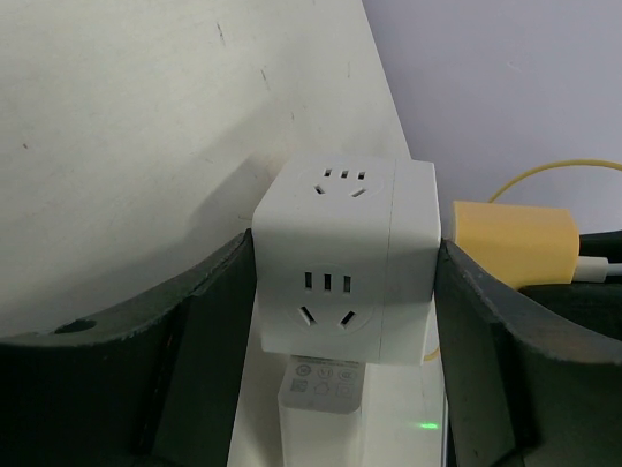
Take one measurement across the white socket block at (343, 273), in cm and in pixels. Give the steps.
Real size ≈ 7.4 cm
Opposite edges: (338, 358), (350, 157)
Apparent size = √((350 − 338)² + (358 − 157)²) = 201 px
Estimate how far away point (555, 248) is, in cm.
16.3
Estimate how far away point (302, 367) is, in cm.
16.0
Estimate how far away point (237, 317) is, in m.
0.117
